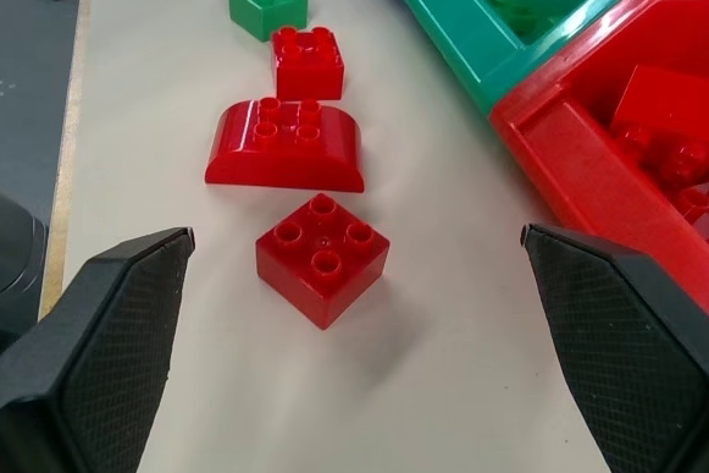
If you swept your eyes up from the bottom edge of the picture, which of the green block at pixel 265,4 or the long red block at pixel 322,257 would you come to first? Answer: the long red block
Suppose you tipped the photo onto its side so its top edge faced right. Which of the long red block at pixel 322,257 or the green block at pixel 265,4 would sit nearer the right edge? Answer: the green block
